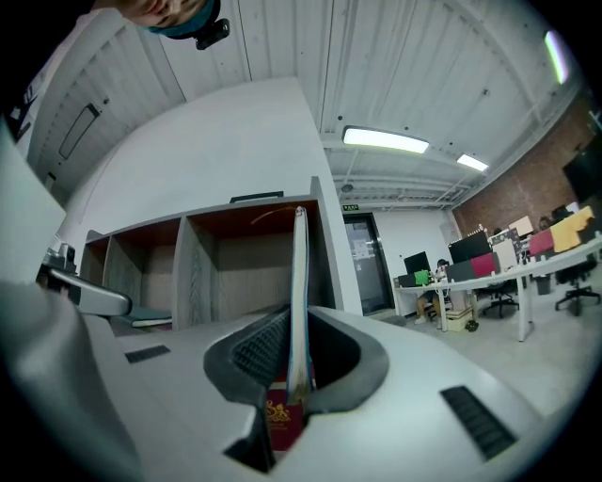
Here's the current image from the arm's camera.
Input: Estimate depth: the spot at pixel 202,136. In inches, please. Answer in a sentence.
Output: From the viewpoint of this photo, the spot at pixel 202,136 is 20.5 in away.
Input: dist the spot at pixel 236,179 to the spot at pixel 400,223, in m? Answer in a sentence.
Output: The real-world distance between the spot at pixel 236,179 and the spot at pixel 400,223 is approximately 3.793 m.
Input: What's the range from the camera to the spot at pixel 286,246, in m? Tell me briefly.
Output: The depth of the spot at pixel 286,246 is 0.338 m.
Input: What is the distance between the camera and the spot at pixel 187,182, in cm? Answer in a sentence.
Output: The spot at pixel 187,182 lies at roughly 41.5 cm from the camera.
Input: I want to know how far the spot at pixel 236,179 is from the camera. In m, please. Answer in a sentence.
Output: The camera sees the spot at pixel 236,179 at a depth of 0.411 m.
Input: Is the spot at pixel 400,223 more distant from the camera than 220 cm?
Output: Yes
